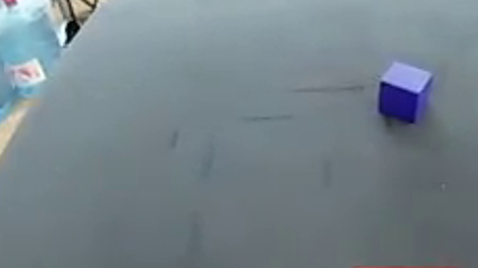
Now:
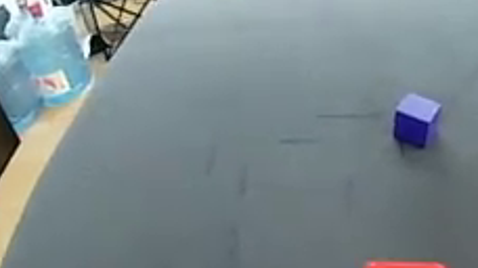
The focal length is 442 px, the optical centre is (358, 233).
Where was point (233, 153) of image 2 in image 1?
[198, 134]
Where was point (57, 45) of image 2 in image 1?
[31, 32]
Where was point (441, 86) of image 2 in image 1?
[431, 55]
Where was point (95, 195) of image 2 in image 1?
[48, 187]
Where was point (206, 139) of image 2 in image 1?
[169, 119]
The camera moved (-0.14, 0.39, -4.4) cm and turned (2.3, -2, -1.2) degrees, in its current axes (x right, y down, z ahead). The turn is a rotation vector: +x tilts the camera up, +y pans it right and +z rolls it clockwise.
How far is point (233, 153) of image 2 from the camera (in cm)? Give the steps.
Match in image 1: (198, 134)
Lens distortion: too large to triangulate
Depth by eye ~ 36.6 cm
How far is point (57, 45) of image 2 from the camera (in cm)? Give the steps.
Match in image 1: (31, 32)
Lens distortion: too large to triangulate
Depth by eye ~ 144.9 cm
